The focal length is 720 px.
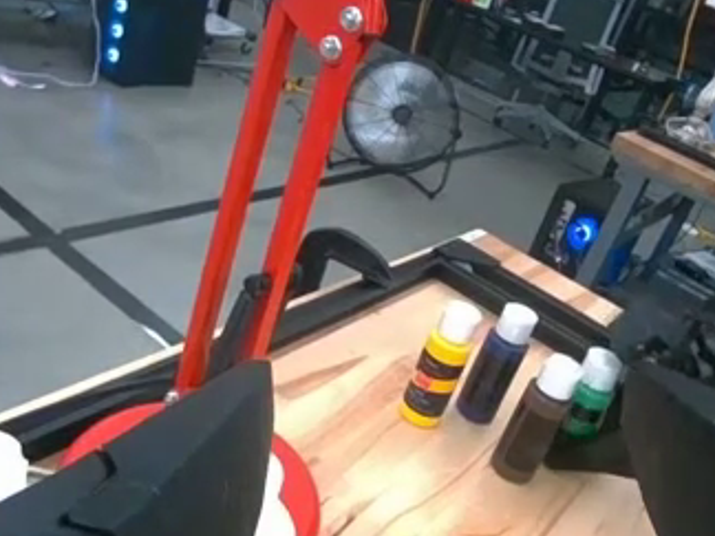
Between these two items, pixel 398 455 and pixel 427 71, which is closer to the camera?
pixel 398 455

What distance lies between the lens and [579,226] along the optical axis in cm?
253.7

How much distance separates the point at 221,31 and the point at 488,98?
6.478 feet

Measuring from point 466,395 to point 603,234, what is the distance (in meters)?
1.655

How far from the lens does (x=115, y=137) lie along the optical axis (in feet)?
9.952

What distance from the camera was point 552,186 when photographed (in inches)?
171.55

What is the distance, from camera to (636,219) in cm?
226.4

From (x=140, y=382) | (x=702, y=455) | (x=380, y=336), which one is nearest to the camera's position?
(x=702, y=455)

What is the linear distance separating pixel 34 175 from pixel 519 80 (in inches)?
142.78

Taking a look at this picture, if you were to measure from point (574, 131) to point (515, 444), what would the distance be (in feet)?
15.895

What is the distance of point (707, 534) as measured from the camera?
0.270 feet

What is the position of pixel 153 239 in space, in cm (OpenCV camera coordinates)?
(-67.5, -9.6, 242.0)

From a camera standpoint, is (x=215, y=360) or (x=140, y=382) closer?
(x=215, y=360)

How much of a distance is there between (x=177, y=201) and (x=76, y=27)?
1759mm

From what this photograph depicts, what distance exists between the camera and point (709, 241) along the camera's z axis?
3209 mm

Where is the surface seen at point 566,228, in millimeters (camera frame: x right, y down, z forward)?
(771, -146, 2594)

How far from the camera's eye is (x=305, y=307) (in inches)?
24.97

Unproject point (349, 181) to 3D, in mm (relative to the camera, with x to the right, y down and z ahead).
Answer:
(-32, -409, 3407)

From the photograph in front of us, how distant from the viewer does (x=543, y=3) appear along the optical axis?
15.521 feet

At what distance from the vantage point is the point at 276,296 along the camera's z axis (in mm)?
333

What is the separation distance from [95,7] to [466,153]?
221.1cm

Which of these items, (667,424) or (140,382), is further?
(140,382)

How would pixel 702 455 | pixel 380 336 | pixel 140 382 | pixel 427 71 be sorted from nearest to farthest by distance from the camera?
pixel 702 455
pixel 140 382
pixel 380 336
pixel 427 71
